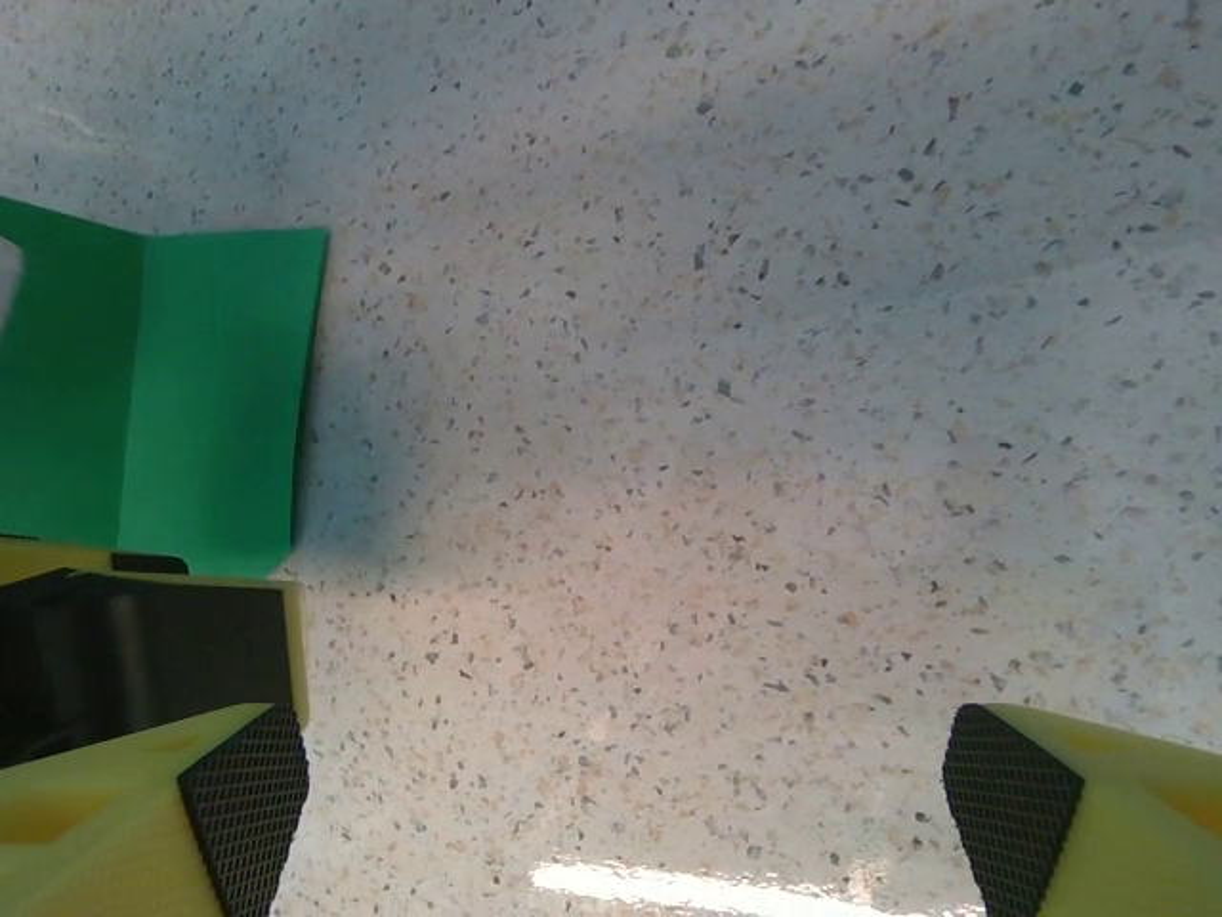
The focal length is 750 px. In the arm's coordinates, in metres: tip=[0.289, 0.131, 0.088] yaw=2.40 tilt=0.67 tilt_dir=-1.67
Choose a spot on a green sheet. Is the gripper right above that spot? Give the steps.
Green sheet: pixel (212, 392)
Going straight down, the gripper lands at: (782, 640)
Error right in the image ~ -0.192 m
Error up in the image ~ 0.072 m
Image right, in the arm's axes = (cos(yaw), sin(yaw)) = (cos(2.40), sin(2.40)) = (-0.737, 0.675)
Image up, in the arm's axes = (-sin(yaw), cos(yaw)) = (-0.675, -0.737)
Move = error right * image right + error up * image up = -0.192 * (-0.737, 0.675) + 0.072 * (-0.675, -0.737) = (0.093, -0.183) m
Target = tip + move = (0.289, 0.131) + (0.093, -0.183) = (0.382, -0.052) m
Distance to move = sqrt(0.093**2 + (-0.183)**2) = 0.205 m
Lined up (within 0.02 m)? 0.205 >= 0.02, so no
